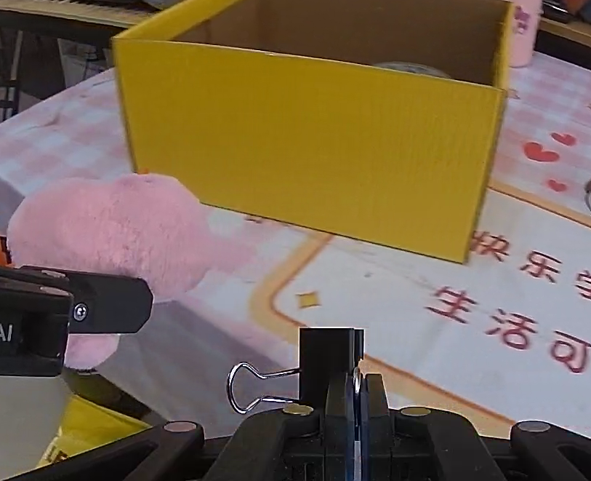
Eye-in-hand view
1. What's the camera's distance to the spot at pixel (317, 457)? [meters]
0.092 m
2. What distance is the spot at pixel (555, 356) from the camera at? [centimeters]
27.0 cm
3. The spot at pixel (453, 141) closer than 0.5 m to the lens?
yes
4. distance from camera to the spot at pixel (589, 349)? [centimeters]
27.1 cm
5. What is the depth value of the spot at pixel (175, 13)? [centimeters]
36.4 cm
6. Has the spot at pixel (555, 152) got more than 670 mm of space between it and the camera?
no
